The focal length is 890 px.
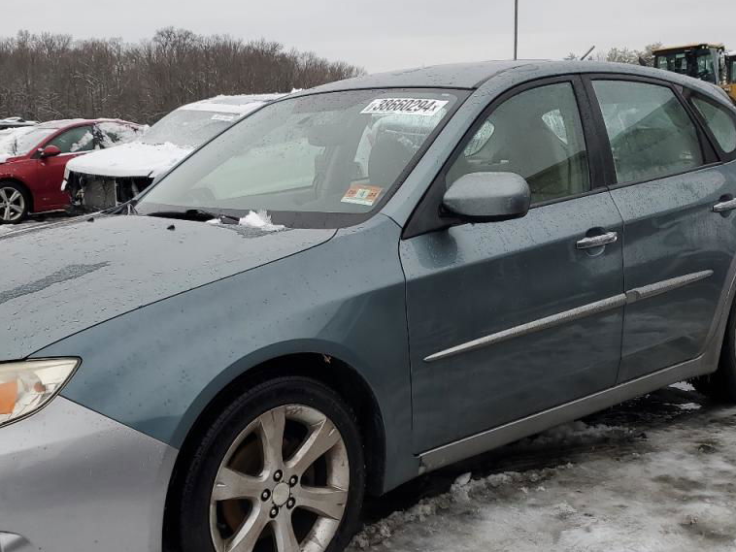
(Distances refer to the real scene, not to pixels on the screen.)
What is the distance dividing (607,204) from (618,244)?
0.17 meters

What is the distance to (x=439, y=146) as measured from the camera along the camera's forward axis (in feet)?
10.3

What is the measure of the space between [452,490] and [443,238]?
1.07m

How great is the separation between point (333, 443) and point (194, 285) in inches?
25.6

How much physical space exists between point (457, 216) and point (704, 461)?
5.45 feet

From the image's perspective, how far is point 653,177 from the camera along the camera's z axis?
3841 mm

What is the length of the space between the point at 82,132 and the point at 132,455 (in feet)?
42.7

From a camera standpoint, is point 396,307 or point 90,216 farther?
point 90,216

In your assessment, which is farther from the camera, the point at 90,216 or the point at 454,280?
the point at 90,216

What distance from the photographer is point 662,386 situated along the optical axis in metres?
3.90

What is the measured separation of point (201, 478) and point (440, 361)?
0.93m

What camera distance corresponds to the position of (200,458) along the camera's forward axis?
2.36 metres

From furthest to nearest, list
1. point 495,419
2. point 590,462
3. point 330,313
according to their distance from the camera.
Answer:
1. point 590,462
2. point 495,419
3. point 330,313

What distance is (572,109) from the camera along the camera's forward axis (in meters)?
3.66

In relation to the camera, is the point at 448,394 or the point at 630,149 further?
the point at 630,149

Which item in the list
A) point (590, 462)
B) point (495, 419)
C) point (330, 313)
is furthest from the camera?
point (590, 462)

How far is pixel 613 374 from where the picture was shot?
3621mm

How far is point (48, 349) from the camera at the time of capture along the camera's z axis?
7.31ft

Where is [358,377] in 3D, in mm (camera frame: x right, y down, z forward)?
(-29, 318, 2764)

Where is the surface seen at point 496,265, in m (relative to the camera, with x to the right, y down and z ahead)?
(0.44, -0.03, 3.09)

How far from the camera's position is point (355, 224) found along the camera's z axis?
2.91 metres

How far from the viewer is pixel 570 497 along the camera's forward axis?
3.41 m

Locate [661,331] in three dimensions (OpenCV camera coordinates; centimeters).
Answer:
(122, 23, 379)
